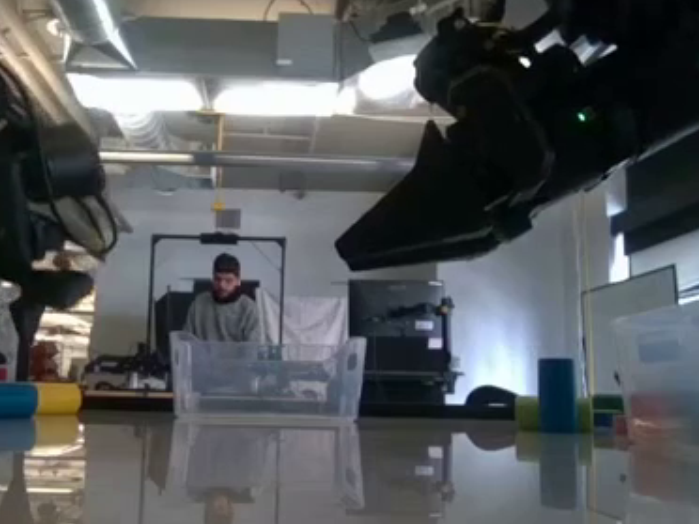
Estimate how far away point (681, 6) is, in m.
0.299
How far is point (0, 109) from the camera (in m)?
0.543
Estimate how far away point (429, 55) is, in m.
0.322
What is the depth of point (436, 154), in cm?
29.3
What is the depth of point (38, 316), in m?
0.644
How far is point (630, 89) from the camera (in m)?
0.294
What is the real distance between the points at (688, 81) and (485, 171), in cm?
10.9
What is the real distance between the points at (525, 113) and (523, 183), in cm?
2.8
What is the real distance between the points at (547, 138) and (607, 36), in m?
0.120
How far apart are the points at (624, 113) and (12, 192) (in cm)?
48.8
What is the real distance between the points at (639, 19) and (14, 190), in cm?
49.4
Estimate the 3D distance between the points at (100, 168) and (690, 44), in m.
0.501
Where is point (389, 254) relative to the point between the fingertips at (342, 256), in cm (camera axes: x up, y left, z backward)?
0.3, -3.0, -1.6
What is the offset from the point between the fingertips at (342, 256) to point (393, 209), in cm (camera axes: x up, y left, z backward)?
1.9, -2.1, 4.1
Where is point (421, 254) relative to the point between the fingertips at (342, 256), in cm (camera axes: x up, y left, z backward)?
0.3, -4.9, -1.4
